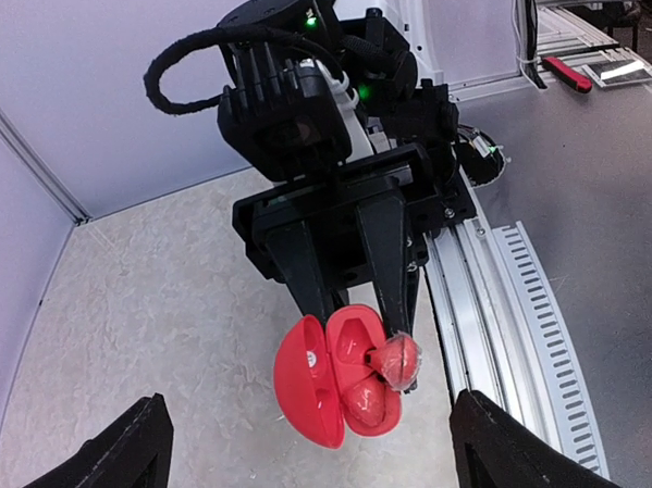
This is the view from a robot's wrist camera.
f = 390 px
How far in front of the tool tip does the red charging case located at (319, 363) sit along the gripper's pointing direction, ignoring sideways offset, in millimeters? Roughly 24 mm
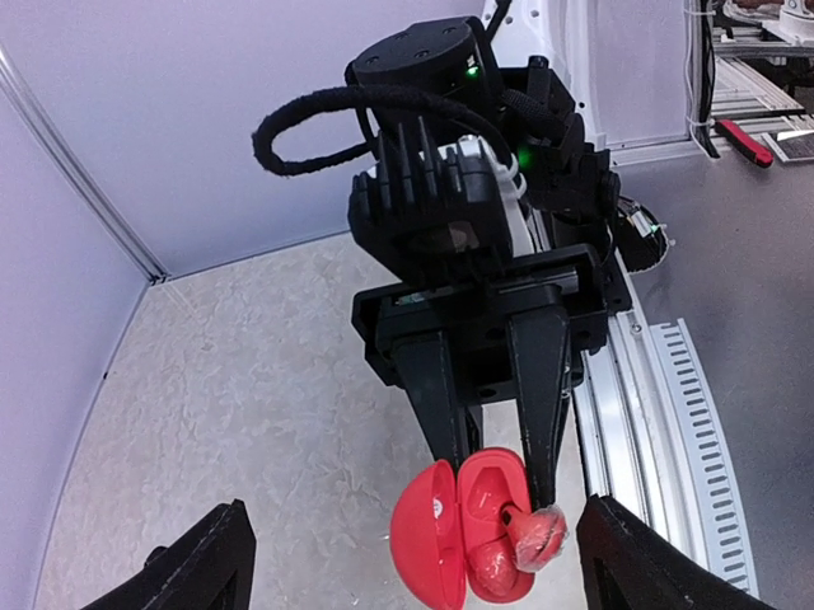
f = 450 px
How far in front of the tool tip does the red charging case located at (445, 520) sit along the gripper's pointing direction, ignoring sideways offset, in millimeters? Roughly 12 mm
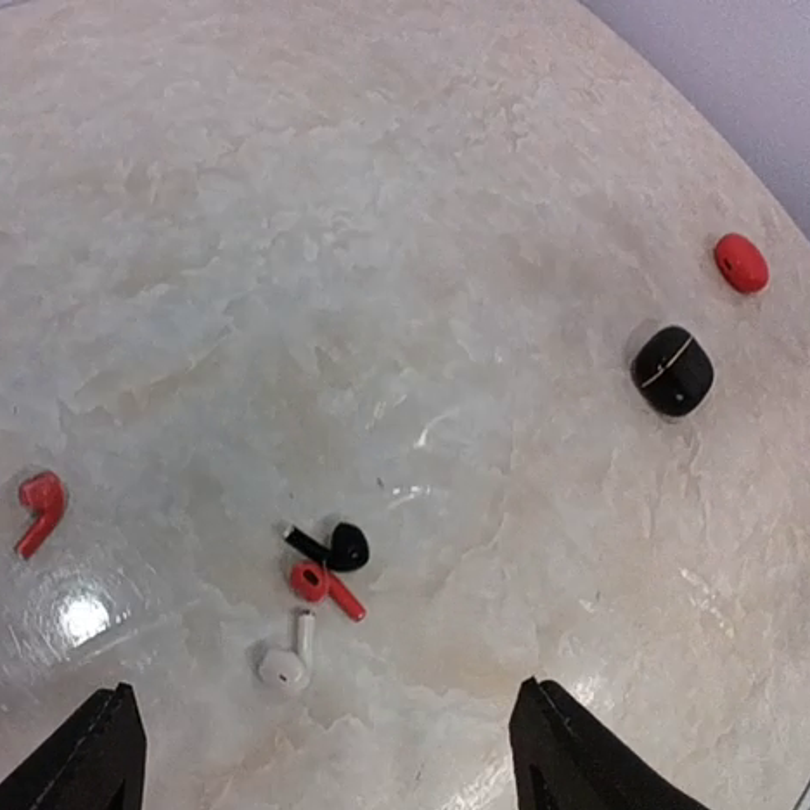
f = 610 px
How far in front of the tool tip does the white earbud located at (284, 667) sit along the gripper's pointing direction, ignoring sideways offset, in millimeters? Roughly 80 mm
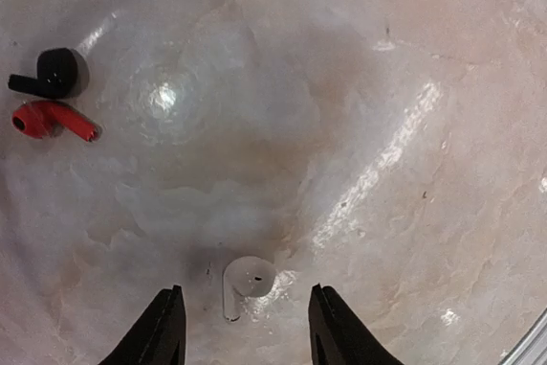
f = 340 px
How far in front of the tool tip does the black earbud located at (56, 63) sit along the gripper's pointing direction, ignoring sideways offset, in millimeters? Roughly 41 mm
